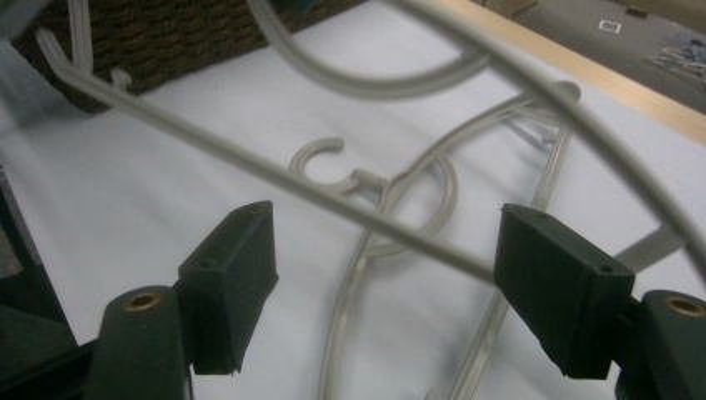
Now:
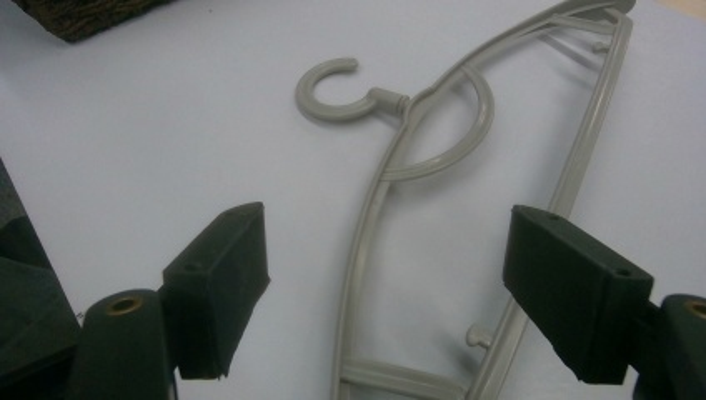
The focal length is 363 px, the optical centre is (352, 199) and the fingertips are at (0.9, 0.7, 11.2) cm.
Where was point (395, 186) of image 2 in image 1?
[372, 262]
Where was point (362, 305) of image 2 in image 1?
[340, 367]
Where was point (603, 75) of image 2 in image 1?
[553, 155]
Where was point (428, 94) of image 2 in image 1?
[404, 175]
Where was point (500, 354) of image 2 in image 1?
out of view
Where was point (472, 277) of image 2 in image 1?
[434, 344]
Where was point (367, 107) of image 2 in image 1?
[351, 186]
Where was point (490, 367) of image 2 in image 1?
out of view
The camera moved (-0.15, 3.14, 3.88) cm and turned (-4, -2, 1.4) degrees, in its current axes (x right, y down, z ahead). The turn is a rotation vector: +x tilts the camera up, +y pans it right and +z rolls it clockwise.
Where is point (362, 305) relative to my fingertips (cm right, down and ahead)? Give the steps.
In image 1: (340, 367)
Lens distortion: small
Corrected for the turn = (340, 367) rotated by (4, 2, -1.4) degrees = (357, 337)
Disparity in y = 337 − 305 = 32 px
Pixels from centre = 337 − 199 = 138 px
Depth = (focal length × move down − pixels from centre × move ahead) / disparity = (363 × 3.14 − 138 × 3.88) / 32 = (1139.82 − 535.44) / 32 = 604.38 / 32 = 18.9 cm
Right of the camera = (x − centre x) × depth / focal length = (362 − 352) × 18.9 / 363 = 0.5 cm
Down from the camera = (y − centre y) × depth / focal length = (305 − 199) × 18.9 / 363 = 5.5 cm
Offset = (right, down, depth) − fingertips = (0.5, 5.5, 18.9) − (0.9, 0.7, 11.2) = (-0.4, 4.8, 7.7) cm
Between the fingers? no
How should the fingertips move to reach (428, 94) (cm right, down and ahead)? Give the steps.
In image 1: (404, 175)
Lens distortion: small
Corrected for the turn = (404, 175) rotated by (4, 2, -1.4) degrees = (417, 148)
Disparity in y = 148 − 94 = 54 px
Pixels from centre = 148 − 199 = -51 px
Depth = (focal length × move down − pixels from centre × move ahead) / disparity = (363 × 3.14 − (-51) × 3.88) / 54 = (1139.82 − (-197.88)) / 54 = 1337.7 / 54 = 24.8 cm
Right of the camera = (x − centre x) × depth / focal length = (428 − 352) × 24.8 / 363 = 5.2 cm
Down from the camera = (y − centre y) × depth / focal length = (94 − 199) × 24.8 / 363 = -7.2 cm
Offset = (right, down, depth) − fingertips = (5.2, -7.2, 24.8) − (0.9, 0.7, 11.2) = (4.3, -7.9, 13.6) cm
Between the fingers? no
